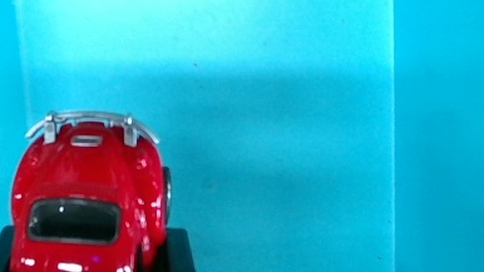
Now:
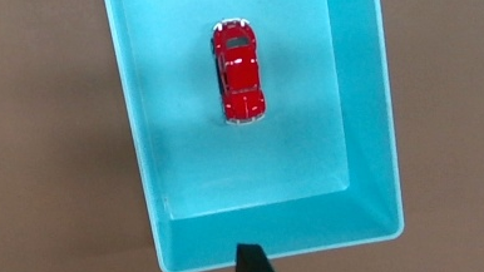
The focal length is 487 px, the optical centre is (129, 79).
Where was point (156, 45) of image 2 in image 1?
[67, 99]
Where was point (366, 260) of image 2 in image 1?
out of view
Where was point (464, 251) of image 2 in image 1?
out of view
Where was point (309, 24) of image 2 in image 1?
[352, 96]
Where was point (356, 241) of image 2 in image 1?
out of view
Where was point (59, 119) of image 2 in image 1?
out of view
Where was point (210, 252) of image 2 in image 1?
out of view
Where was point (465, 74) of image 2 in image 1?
out of view
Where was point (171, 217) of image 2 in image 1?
out of view
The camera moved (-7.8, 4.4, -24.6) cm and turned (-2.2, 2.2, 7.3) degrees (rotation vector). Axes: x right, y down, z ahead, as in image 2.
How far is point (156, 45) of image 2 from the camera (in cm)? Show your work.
Match in image 1: (67, 99)
Lens distortion: small
Corrected for the turn = (67, 99) rotated by (2.2, -2.2, -7.3) degrees = (50, 89)
Shift in x = 50 − 156 = -106 px
Pixels from centre = 50 − 129 = -79 px
Depth = (focal length × move right − pixels from centre × move ahead) / shift = (487 × (-7.8) − (-79) × (-24.6)) / (-106) = (-3798.6 − 1943.4) / (-106) = -5742 / (-106) = 54.2 cm
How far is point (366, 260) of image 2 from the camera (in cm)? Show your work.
Match in image 1: out of view, so can't triangulate
Depth by eye ≈ 57.8 cm
